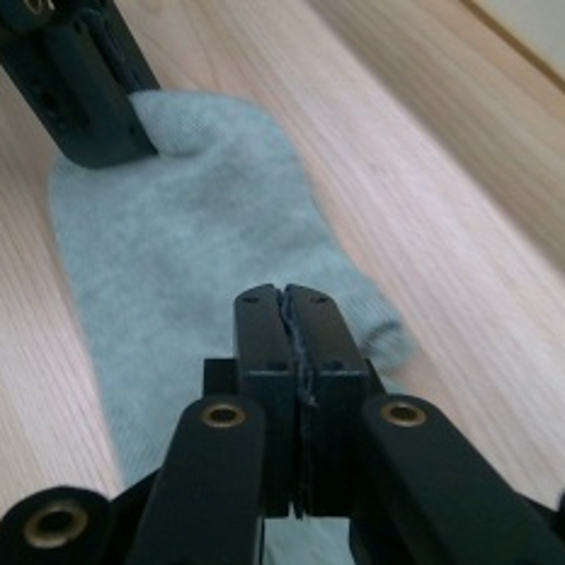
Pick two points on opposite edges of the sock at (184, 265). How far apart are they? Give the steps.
True size ≈ 7.5 cm
Opposite edges: (80, 311), (316, 208)
Size in pixels = √((316 - 80)² + (311 - 208)²) = 257 px
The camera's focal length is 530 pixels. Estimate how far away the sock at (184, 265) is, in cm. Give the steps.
Distance = focal length · true size / size in pixels = 530 · 7.5 / 257 = 15.5 cm
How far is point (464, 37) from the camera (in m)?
0.18
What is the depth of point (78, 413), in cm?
15.0
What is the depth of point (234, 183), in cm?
14.8
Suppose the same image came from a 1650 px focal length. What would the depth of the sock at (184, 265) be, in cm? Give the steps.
Distance = focal length · true size / size in pixels = 1650 · 7.5 / 257 = 48.2 cm
